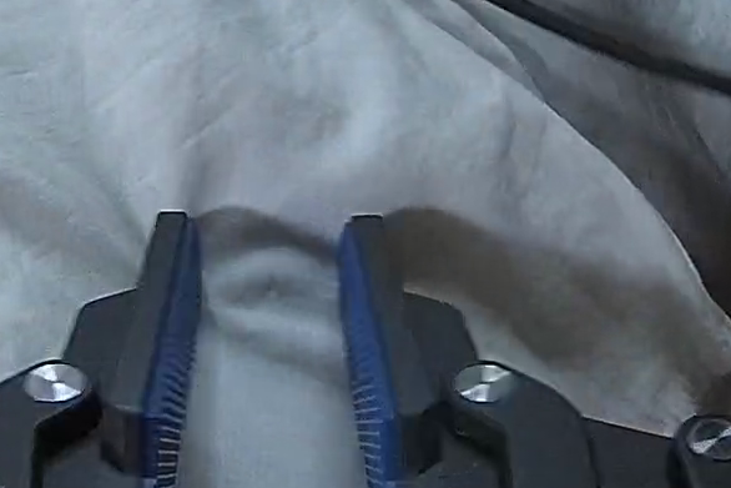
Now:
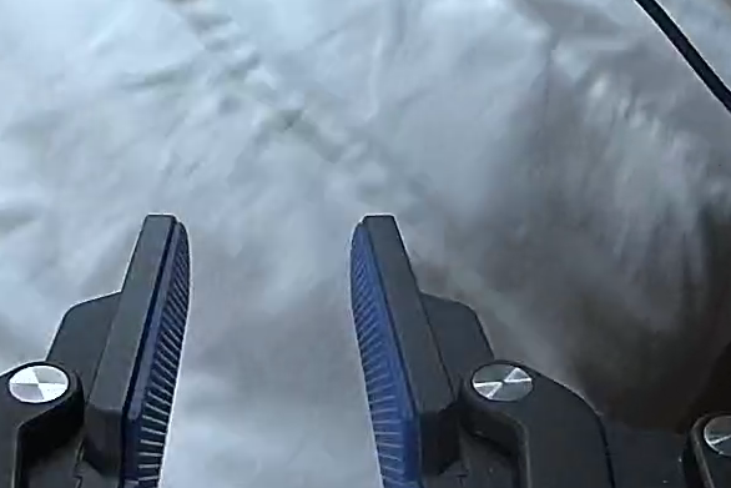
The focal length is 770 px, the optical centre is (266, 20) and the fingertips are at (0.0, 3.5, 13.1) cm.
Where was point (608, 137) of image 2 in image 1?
out of view
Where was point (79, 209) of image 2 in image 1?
[107, 42]
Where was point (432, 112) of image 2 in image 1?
out of view
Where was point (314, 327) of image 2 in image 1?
[397, 188]
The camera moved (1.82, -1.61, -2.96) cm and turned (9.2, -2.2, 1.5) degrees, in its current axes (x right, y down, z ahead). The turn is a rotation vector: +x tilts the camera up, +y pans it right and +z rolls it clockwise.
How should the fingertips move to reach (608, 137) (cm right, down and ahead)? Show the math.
Same point in image 1: out of view, so can't triangulate
Depth ~ 20.5 cm
Right of the camera ~ 9.9 cm
Down from the camera ~ 3.4 cm
From the fingertips = (right, down, depth) - fingertips = (9.9, 3.4, 20.5) - (0.0, 3.5, 13.1) = (9.9, -0.1, 7.4) cm
Between the fingers? no
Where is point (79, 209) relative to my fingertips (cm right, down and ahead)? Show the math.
Same point in image 1: (107, 42)
Lens distortion: too large to triangulate
Depth ~ 16.6 cm
Right of the camera ~ -4.2 cm
Down from the camera ~ 4.2 cm
From the fingertips = (right, down, depth) - fingertips = (-4.2, 4.2, 16.6) - (0.0, 3.5, 13.1) = (-4.2, 0.7, 3.5) cm
Between the fingers? no
